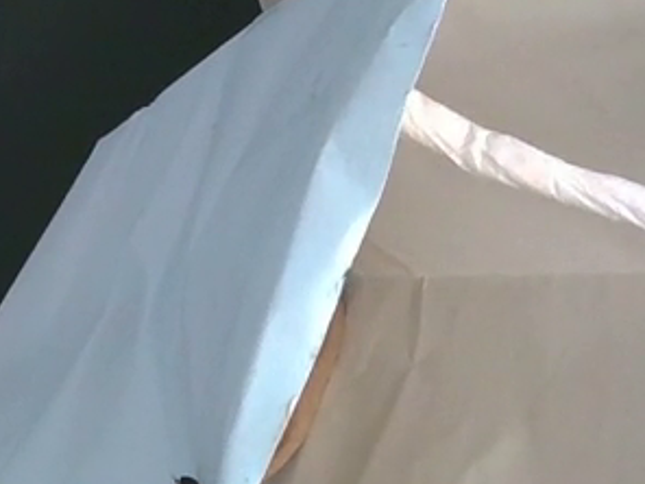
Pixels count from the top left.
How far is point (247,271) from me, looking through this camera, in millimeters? 103
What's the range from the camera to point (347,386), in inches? 13.0
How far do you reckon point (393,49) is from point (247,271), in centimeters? 3.1
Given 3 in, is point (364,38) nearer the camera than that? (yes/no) No
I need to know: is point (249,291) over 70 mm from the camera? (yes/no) Yes
